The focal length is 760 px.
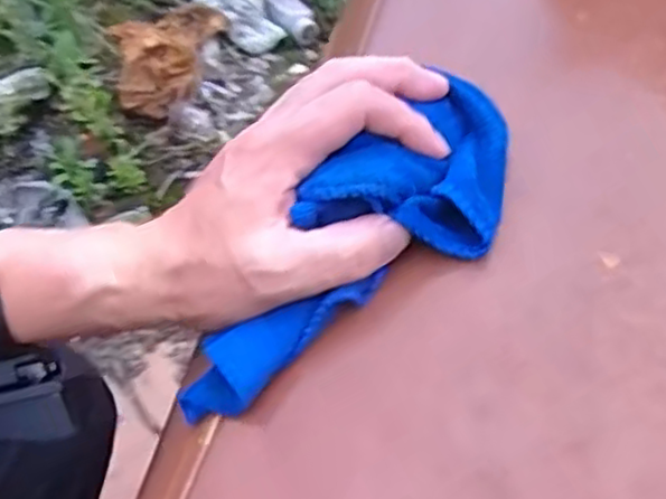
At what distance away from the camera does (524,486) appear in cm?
25.3

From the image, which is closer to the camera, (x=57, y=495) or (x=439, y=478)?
(x=439, y=478)

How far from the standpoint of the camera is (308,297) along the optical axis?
0.299 meters

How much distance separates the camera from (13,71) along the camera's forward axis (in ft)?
3.721

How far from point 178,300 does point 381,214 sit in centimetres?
9.0

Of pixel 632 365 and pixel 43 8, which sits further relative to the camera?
pixel 43 8

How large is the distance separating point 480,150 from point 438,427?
0.408 ft

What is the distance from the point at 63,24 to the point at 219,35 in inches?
9.58

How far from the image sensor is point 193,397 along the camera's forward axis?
29.5 centimetres

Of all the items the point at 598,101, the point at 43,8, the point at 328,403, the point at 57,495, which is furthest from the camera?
the point at 43,8

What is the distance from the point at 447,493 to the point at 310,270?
9.5 cm

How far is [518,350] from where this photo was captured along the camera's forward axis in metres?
0.288

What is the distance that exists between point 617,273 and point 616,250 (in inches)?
0.48

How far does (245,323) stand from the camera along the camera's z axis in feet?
0.996

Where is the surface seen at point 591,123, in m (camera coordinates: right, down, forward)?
(0.123, -0.060, 0.361)

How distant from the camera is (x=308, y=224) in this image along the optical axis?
0.303 meters

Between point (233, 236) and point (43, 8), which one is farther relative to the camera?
point (43, 8)

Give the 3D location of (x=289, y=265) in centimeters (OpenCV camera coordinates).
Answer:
(-1.7, 0.6, 29.2)

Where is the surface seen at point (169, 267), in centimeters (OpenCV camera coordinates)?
(-6.6, 0.7, 30.8)

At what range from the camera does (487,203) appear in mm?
316

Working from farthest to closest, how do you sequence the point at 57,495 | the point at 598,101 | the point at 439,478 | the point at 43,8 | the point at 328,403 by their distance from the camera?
the point at 43,8, the point at 57,495, the point at 598,101, the point at 328,403, the point at 439,478

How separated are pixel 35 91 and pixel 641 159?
3.200 feet

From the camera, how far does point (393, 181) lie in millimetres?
304
